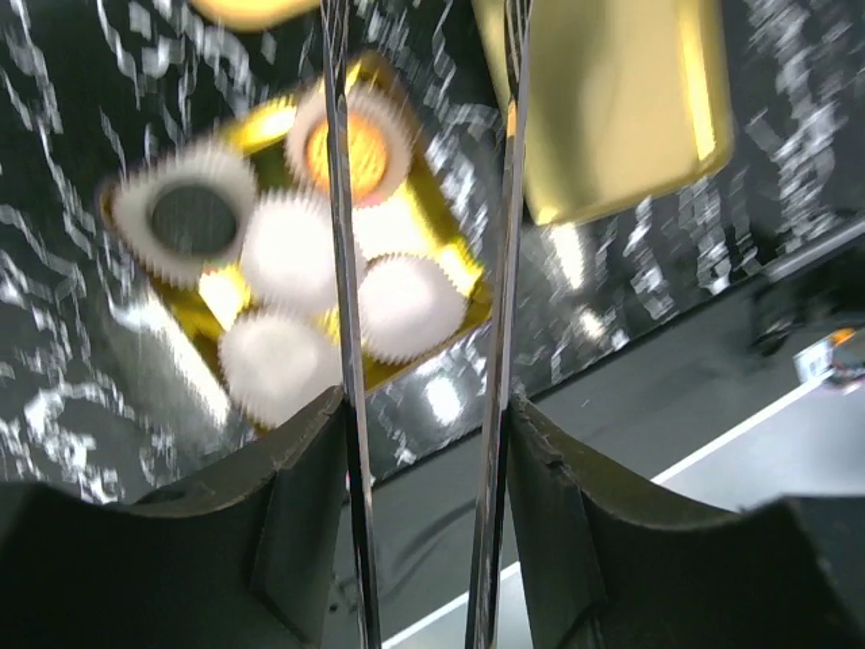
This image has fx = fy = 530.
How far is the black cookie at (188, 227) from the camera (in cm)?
31.0
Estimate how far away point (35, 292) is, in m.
0.304
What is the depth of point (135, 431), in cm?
33.5
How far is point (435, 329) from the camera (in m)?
0.339
